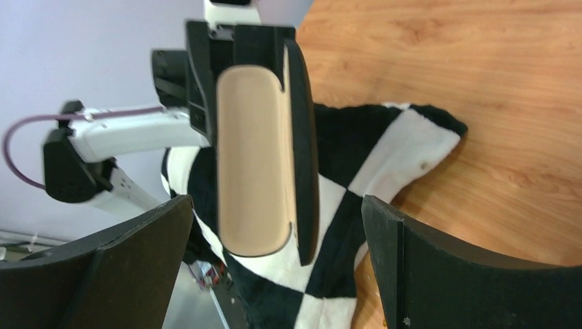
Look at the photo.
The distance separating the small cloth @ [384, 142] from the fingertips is 26 cm.
